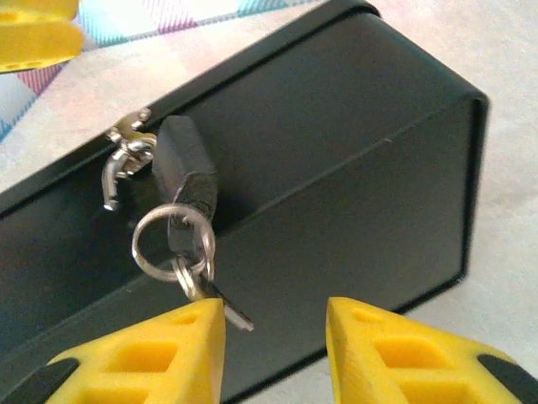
Right now, the padlock located at 185,167 is 0.046 m from the gripper tips.
Reaching the dark box located at 349,156 means the fingers travel 0.025 m right, 0.023 m up and 0.047 m forward.
